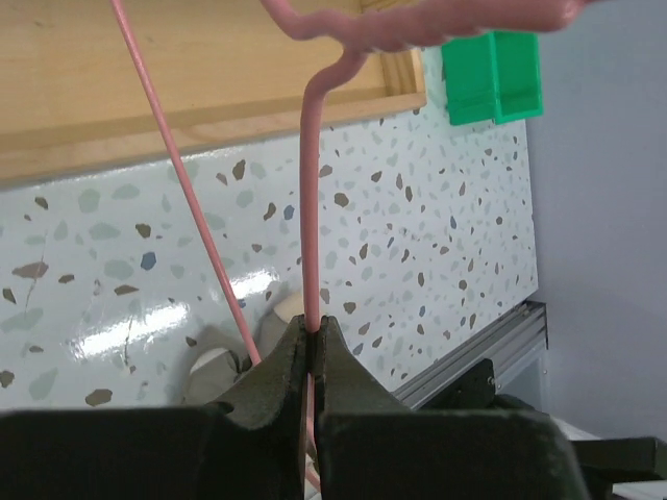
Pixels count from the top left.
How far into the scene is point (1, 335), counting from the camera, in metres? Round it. 0.29 m.
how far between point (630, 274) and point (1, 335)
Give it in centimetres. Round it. 81 cm.
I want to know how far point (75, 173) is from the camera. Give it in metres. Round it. 0.31 m.
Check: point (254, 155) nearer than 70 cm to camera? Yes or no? Yes.
